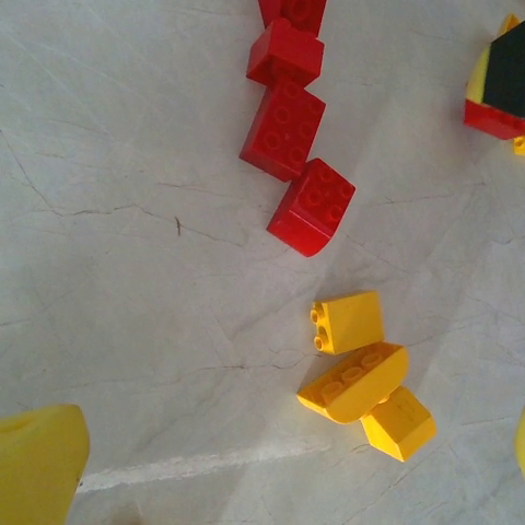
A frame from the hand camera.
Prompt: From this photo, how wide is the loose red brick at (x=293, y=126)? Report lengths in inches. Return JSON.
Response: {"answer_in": 1.3}

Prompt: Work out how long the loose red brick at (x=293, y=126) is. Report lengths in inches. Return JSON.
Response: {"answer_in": 2.0}

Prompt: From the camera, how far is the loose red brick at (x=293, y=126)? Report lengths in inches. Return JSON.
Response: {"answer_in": 9.3}

